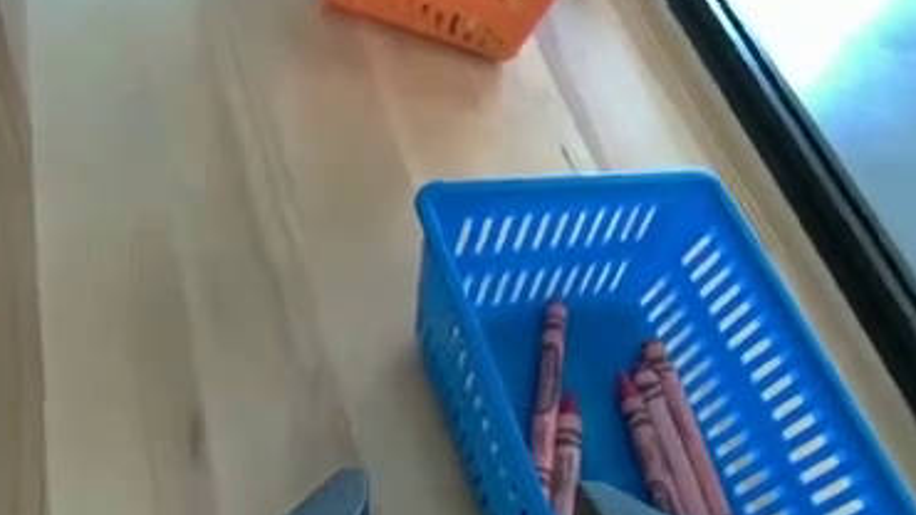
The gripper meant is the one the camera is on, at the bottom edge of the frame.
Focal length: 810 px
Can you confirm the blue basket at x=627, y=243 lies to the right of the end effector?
Yep.
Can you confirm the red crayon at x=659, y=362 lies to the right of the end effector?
Yep.
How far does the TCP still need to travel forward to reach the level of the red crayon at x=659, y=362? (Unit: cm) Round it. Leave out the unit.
17
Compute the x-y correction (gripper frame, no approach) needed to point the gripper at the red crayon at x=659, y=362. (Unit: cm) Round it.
right 7, down 4
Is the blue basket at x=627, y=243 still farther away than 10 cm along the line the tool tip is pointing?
Yep.
